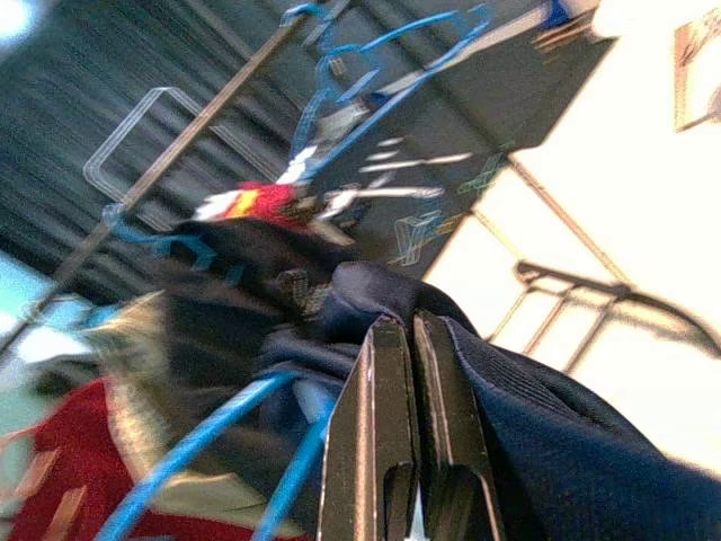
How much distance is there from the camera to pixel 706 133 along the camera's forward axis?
3.337 ft

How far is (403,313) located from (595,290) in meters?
1.004

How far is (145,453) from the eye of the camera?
0.471 meters

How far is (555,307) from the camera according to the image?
1.027m

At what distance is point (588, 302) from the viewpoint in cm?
97.5

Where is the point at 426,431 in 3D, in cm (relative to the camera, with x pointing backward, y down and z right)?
(-7.1, 2.6, 1.0)

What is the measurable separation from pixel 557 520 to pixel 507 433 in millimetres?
12

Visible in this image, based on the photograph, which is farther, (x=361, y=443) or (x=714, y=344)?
(x=714, y=344)

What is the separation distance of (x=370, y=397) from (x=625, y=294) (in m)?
1.008

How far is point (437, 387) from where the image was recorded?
0.076 m

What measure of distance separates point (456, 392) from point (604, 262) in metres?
1.073

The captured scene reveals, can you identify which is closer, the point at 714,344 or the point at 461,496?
the point at 461,496

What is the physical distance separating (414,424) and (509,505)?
0.056 feet

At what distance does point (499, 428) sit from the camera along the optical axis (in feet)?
0.225

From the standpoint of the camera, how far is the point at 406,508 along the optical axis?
0.064m

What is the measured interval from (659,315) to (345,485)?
0.978 m

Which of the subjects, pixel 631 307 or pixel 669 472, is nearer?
pixel 669 472

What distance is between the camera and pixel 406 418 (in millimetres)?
70

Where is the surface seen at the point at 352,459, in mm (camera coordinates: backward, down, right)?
(-67, 28, -1)

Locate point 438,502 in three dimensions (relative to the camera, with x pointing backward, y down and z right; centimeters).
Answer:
(-6.5, 3.4, 1.1)

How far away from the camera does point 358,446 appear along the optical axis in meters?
0.067
